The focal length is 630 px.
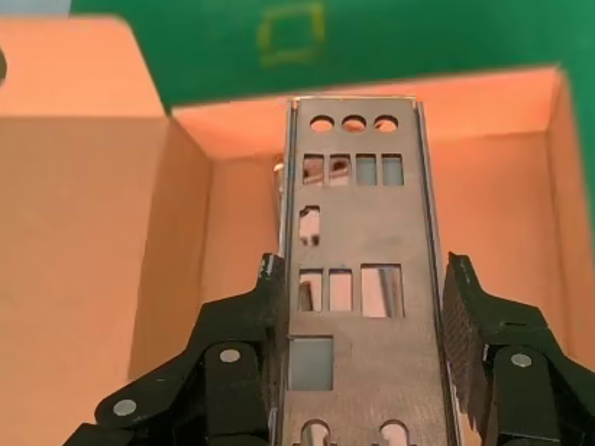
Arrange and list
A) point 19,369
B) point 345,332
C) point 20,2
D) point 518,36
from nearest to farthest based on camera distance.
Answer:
point 345,332, point 19,369, point 518,36, point 20,2

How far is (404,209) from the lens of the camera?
0.180 m

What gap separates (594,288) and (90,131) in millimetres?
225

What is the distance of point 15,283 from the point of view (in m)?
0.265

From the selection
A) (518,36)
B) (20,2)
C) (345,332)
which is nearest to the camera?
(345,332)

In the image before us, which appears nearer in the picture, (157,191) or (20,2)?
(157,191)

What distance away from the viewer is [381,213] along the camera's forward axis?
17.9 cm

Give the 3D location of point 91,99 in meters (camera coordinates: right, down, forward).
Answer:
(-0.090, -0.054, 0.287)

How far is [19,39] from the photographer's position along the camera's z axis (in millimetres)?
281

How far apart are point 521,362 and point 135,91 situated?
0.721 ft

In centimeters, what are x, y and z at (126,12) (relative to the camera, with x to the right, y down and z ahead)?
(-10.6, -13.1, 41.2)

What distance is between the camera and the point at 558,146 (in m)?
0.282

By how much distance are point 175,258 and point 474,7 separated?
0.206 m

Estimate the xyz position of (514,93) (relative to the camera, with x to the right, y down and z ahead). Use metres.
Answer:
(0.097, -0.057, 0.279)

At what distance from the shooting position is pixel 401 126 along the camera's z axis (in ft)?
0.654

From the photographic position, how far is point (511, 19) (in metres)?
0.332

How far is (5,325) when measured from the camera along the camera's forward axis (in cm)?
25.9

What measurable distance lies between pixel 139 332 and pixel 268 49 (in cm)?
18.7

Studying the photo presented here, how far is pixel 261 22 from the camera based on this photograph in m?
0.378

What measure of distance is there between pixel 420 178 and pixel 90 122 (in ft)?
0.549

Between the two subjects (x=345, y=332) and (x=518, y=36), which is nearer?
(x=345, y=332)
